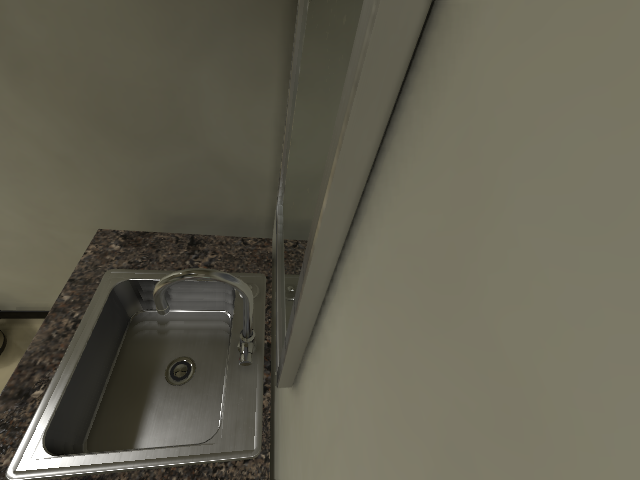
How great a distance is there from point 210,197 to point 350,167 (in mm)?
1113

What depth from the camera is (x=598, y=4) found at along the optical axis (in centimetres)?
6.1

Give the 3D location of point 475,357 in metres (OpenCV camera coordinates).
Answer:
(0.048, 0.036, 0.089)

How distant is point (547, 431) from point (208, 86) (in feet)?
3.410

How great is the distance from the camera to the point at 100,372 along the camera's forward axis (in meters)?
0.845

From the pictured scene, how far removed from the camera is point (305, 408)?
35.1cm

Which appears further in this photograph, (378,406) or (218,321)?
(218,321)

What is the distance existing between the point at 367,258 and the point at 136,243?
109.2 centimetres

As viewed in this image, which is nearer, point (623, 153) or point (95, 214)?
point (623, 153)

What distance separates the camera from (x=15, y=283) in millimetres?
1430

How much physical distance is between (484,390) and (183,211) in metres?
1.301

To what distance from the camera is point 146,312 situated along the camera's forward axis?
104.2 cm

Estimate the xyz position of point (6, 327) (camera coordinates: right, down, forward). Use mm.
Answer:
(-1714, 478, 1589)

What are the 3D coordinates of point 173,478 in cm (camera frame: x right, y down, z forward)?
(-31.8, 51.7, 63.0)

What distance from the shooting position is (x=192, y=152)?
3.385 ft

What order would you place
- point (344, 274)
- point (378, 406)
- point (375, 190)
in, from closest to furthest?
point (378, 406) < point (375, 190) < point (344, 274)

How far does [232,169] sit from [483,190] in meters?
1.106

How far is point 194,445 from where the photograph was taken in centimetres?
67.4

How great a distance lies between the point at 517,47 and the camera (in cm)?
8.1

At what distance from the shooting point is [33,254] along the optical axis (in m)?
1.304

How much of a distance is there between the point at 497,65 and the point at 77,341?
3.401ft

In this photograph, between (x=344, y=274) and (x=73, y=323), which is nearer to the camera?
(x=344, y=274)

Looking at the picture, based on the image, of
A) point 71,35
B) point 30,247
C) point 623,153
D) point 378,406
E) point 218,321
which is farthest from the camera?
point 30,247
